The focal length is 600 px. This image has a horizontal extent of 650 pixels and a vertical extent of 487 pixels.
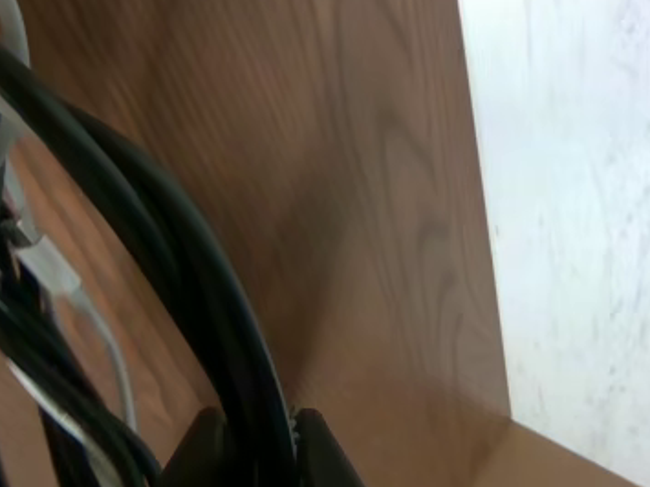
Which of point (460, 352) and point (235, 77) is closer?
point (235, 77)

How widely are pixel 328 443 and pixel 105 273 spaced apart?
233 mm

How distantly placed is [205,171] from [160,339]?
9.8 centimetres

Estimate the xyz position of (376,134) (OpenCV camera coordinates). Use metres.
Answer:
(0.034, -0.076, 0.420)

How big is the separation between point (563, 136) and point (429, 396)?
1.043 ft

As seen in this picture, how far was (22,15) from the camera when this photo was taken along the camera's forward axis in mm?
214

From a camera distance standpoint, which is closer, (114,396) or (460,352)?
(114,396)

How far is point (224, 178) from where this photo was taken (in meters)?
0.324

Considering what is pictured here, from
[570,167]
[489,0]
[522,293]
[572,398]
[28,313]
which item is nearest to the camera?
[28,313]

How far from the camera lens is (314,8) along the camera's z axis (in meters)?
0.332

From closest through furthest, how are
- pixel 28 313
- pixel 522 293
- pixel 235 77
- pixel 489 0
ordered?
1. pixel 28 313
2. pixel 235 77
3. pixel 489 0
4. pixel 522 293

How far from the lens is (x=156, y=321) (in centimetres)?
32.1

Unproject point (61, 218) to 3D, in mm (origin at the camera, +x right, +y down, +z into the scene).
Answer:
(-119, -11, 256)

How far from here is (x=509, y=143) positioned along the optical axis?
0.523 meters

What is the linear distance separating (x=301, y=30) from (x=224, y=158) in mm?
85

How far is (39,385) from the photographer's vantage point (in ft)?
0.439

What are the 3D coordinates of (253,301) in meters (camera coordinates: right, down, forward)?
(-0.046, 0.037, 0.379)

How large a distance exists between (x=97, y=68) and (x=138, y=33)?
2.5 centimetres

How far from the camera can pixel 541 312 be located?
0.689 metres

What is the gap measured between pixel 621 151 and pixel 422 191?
146 mm

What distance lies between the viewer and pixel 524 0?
41.4 cm

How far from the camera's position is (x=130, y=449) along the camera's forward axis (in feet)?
0.461

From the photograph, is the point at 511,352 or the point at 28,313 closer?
the point at 28,313
